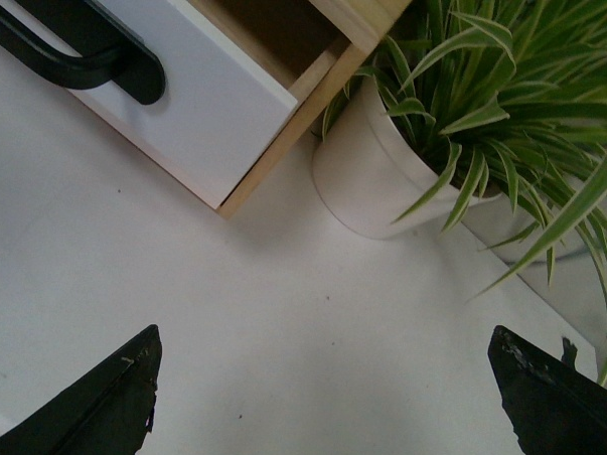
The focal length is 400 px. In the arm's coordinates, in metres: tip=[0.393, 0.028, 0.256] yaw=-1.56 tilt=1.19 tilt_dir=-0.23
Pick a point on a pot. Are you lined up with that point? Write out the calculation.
Pot: at (365, 171)
Going straight down, the gripper lands at: (117, 443)
Error right in the image ≈ 0.150 m
Error up in the image ≈ 0.235 m
Image right, in the arm's axes = (cos(yaw), sin(yaw)) = (cos(-1.56), sin(-1.56)) = (0.011, -1.000)
Image up, in the arm's axes = (-sin(yaw), cos(yaw)) = (1.000, 0.011)
Move = error right × image right + error up × image up = 0.150 × (0.011, -1.000) + 0.235 × (1.000, 0.011) = (0.237, -0.147) m
Target = tip + move = (0.393, 0.028) + (0.237, -0.147) = (0.630, -0.119) m
Distance to move = √(0.237² + (-0.147)²) = 0.279 m
Lined up (within 0.02 m)? 0.279 ≥ 0.02, so no
